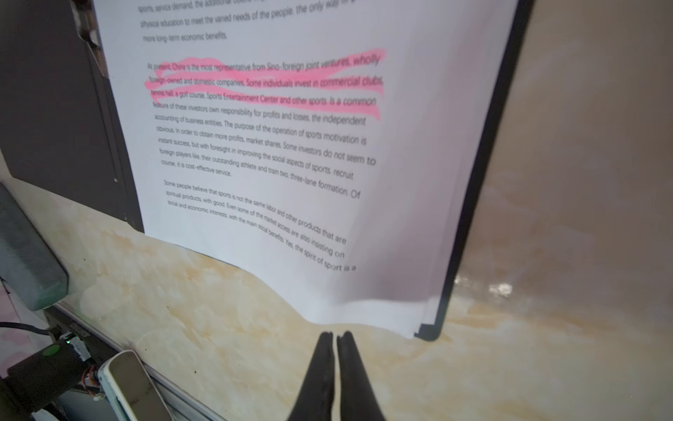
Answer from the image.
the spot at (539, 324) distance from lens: 9.7cm
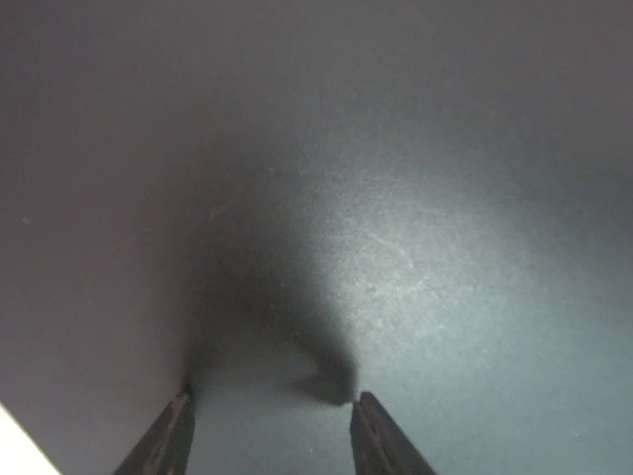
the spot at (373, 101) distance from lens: 7.5cm
